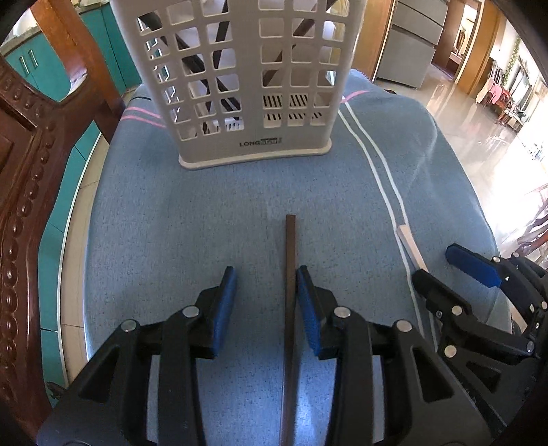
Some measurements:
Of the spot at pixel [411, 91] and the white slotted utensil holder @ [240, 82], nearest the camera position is the white slotted utensil holder @ [240, 82].
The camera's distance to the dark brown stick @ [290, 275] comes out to 12.4 centimeters.
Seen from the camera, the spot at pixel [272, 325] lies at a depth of 11.2 centimeters.
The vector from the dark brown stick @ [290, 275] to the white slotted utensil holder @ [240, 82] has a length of 11.9 centimeters.
